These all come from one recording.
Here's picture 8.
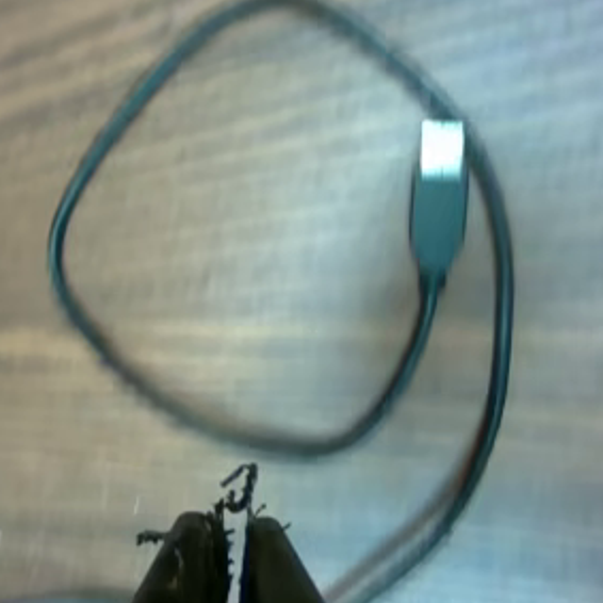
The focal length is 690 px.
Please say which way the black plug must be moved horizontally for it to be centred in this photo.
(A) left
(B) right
A
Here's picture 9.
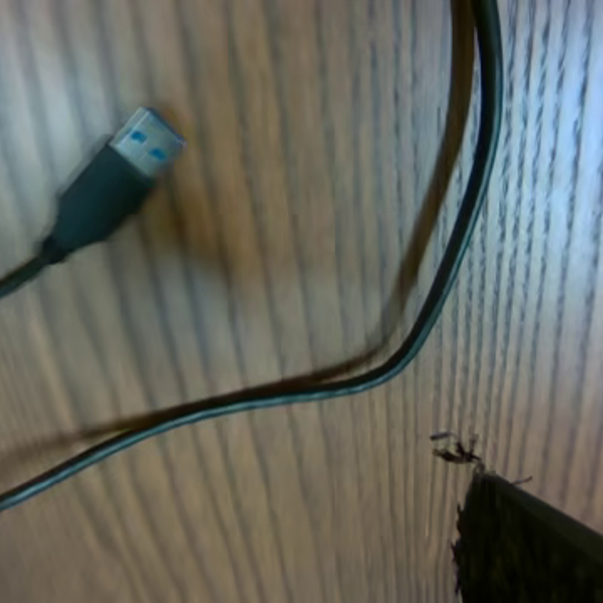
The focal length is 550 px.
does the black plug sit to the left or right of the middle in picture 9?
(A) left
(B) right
A
